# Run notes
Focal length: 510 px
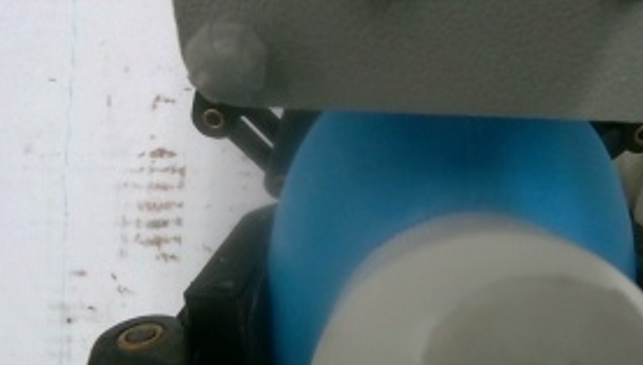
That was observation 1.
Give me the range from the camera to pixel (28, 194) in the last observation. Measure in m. 0.350m
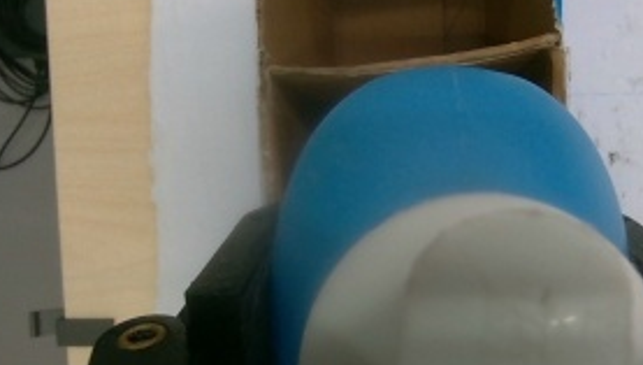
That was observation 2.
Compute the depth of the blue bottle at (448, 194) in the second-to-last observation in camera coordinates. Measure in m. 0.070m
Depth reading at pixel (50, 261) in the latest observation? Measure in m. 1.205m
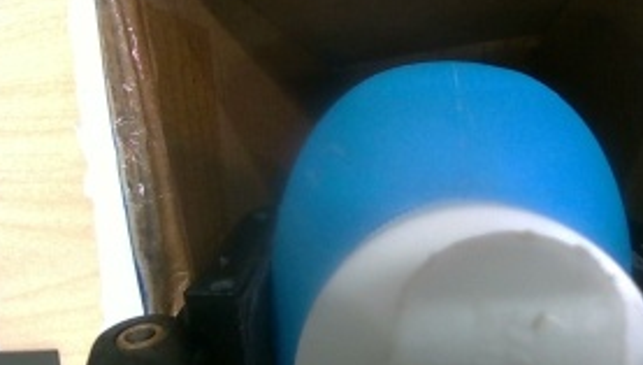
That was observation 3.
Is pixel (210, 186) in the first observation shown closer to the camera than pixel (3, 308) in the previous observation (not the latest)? Yes
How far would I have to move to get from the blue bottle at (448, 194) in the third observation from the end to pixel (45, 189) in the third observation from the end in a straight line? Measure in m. 0.340m
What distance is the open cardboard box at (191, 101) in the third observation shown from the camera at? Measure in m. 0.094m
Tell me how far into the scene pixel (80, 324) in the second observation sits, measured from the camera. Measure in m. 0.389m
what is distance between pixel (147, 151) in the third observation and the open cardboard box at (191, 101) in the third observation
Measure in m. 0.016m
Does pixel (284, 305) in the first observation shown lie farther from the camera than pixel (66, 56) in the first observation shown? No
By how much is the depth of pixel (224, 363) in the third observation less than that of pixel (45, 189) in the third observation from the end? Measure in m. 0.275m
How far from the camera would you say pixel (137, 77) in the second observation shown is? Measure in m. 0.375m
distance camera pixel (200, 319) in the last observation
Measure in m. 0.073m
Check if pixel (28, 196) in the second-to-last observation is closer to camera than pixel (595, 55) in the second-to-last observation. No
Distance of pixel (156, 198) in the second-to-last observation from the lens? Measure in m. 0.367m
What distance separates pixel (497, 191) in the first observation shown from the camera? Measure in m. 0.070m
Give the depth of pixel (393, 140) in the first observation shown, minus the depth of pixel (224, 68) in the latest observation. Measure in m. -0.023m
